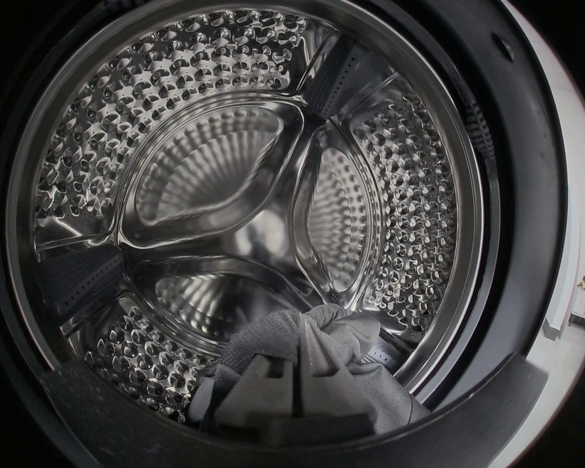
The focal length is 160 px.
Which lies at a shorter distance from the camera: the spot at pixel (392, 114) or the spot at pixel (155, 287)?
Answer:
The spot at pixel (392, 114) is nearer.
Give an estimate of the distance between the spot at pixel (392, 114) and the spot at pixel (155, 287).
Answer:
Close to 19.2 in.
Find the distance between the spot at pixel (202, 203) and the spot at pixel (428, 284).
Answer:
Roughly 15.3 in in a straight line.
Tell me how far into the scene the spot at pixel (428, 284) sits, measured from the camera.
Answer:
Roughly 7.9 in from the viewpoint.
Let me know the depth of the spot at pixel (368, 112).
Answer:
The camera is 7.9 in from the spot at pixel (368, 112).
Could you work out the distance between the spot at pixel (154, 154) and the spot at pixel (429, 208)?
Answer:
About 18.1 in apart.
